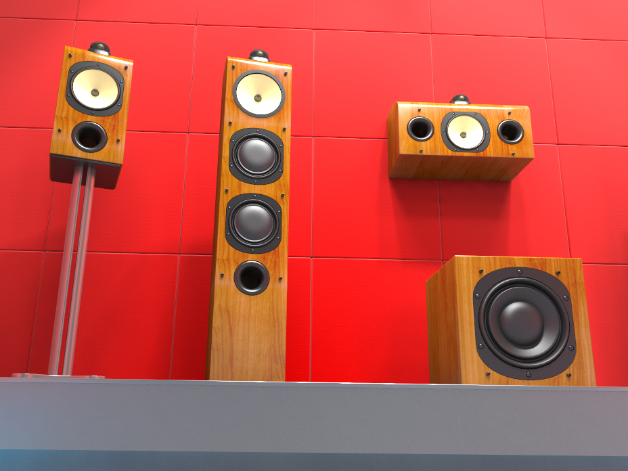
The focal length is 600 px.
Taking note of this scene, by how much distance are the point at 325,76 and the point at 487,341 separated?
1368 mm

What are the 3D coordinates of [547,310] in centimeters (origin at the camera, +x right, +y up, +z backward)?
(64, -21, -164)

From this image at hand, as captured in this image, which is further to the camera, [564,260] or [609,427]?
[564,260]

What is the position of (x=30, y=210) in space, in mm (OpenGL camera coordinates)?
(-1076, 96, -2268)

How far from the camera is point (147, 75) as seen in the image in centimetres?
245

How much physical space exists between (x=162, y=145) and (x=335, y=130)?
0.69 m

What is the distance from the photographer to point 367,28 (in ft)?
8.44

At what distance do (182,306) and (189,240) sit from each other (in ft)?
0.83

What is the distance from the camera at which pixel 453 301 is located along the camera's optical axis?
1.66m

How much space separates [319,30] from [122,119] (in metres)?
1.08

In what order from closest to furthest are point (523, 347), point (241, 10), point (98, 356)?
point (523, 347) → point (98, 356) → point (241, 10)

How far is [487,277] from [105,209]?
4.72 ft

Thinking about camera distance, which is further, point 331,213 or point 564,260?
point 331,213

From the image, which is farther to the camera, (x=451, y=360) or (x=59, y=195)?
(x=59, y=195)

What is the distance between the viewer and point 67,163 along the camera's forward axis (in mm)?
1774

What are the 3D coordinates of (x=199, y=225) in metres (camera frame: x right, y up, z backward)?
(-0.44, 0.04, -2.29)

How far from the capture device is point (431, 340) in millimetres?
1897

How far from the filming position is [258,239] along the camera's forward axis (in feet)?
5.63

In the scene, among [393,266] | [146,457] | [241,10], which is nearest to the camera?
[146,457]

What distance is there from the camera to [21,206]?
2.27m

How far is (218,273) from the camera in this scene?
5.46 feet

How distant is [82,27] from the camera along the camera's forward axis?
2.50 m

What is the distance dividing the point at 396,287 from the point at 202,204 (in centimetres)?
81
